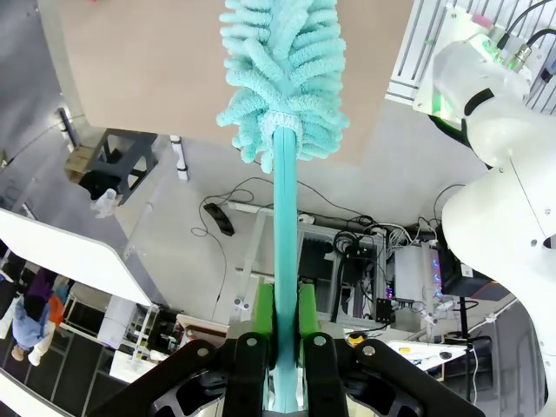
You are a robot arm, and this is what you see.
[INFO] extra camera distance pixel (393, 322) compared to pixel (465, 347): 0.42m
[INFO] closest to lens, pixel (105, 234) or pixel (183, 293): pixel (105, 234)
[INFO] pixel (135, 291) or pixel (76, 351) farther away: pixel (76, 351)
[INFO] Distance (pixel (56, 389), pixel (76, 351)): 1.12m
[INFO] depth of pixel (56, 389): 4.91m
